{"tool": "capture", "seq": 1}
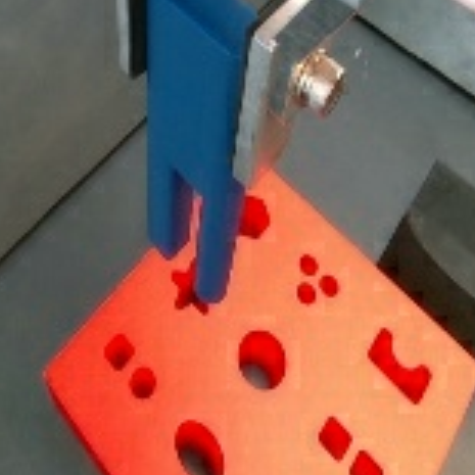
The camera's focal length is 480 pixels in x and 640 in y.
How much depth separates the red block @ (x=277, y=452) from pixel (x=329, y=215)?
~15.1 cm
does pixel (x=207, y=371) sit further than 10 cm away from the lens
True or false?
true
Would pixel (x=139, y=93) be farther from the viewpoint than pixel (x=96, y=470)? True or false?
true
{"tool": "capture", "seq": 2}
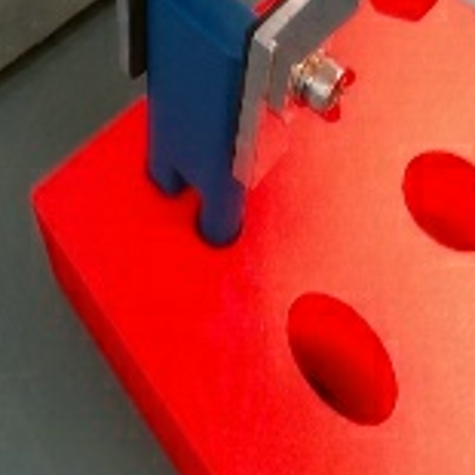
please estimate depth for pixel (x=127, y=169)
~18.8 cm
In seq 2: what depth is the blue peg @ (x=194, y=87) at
~13.9 cm
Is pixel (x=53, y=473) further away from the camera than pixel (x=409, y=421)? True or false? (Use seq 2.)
true
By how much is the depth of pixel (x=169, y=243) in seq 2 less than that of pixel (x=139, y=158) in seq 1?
31.6 cm
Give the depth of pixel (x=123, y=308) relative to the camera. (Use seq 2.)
~16.4 cm
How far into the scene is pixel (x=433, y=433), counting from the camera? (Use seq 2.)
~15.7 cm
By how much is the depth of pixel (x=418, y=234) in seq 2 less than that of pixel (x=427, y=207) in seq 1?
31.3 cm
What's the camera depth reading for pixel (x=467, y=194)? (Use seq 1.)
~48.6 cm
